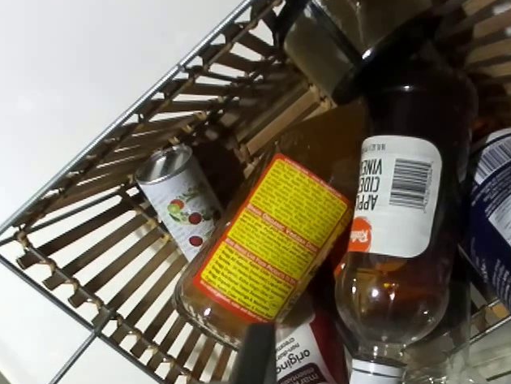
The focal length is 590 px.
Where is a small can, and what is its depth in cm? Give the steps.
Location: (169, 176)
Endpoints: (158, 215), (209, 184)
Apparent span = sqrt((209 - 158)^2 + (215 - 184)^2) = 60 px
Actual span: about 3.9 cm
Distance = focal length * actual span / apparent span = 590 * 3.9 / 60 = 38.4 cm
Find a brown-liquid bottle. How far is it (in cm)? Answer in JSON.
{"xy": [422, 103], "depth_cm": 30.9}
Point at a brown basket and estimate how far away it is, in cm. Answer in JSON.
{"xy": [86, 245], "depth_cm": 42.4}
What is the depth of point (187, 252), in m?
0.413
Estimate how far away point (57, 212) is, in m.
0.390
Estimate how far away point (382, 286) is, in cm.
31.3
